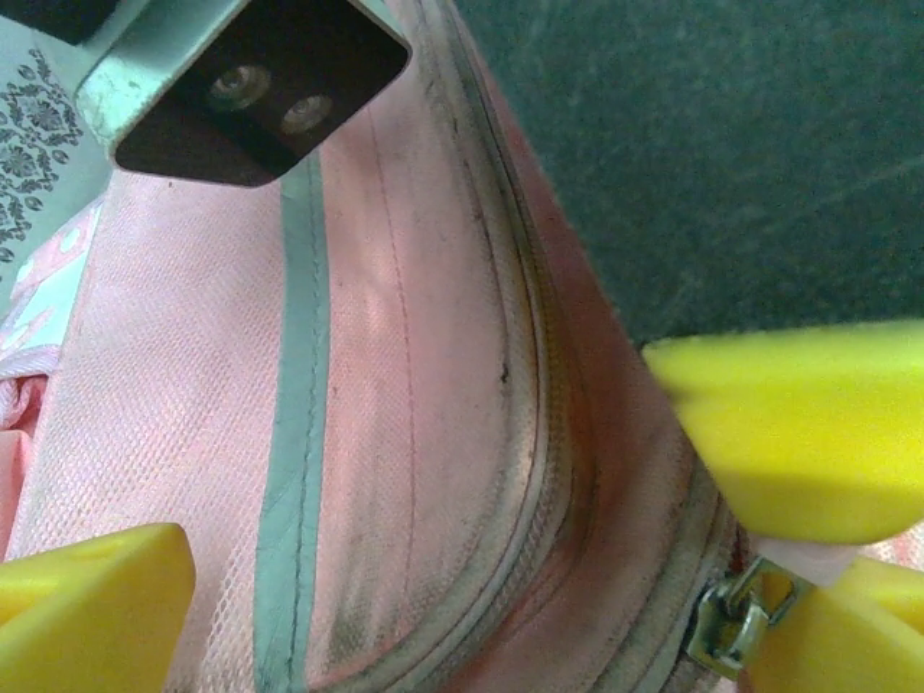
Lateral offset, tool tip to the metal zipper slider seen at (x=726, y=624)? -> Right 4.0 centimetres
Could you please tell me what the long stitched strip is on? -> The pink fabric case
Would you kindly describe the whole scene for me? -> A worn pink fabric case with a green stripe and a zipped edge fills much of the view, and it has some dark smudges. Yellow gripper fingers reach in from the lower left and the right, with a metal zipper slider near those on the right. A dark surface is at the upper right, and a black floral pattern on a pale background shows at the left edge.
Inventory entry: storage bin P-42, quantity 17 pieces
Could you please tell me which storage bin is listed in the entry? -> The storage bin listed is P-42.
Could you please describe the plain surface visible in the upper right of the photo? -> A dark, greenish surface
